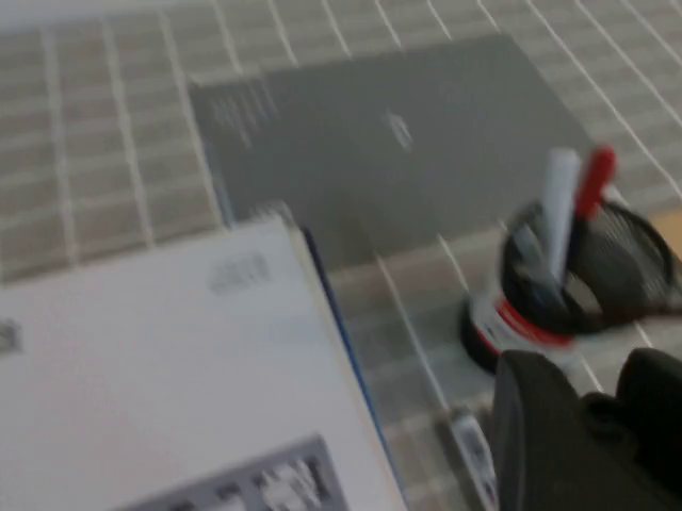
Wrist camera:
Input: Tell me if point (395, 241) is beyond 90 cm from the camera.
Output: No
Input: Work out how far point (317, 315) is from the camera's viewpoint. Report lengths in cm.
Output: 35.9 cm
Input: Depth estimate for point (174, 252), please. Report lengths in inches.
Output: 14.9 in
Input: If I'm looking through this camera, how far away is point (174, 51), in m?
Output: 0.559 m
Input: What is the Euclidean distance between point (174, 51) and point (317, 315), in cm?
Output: 31.8 cm
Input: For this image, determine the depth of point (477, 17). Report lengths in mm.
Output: 596 mm
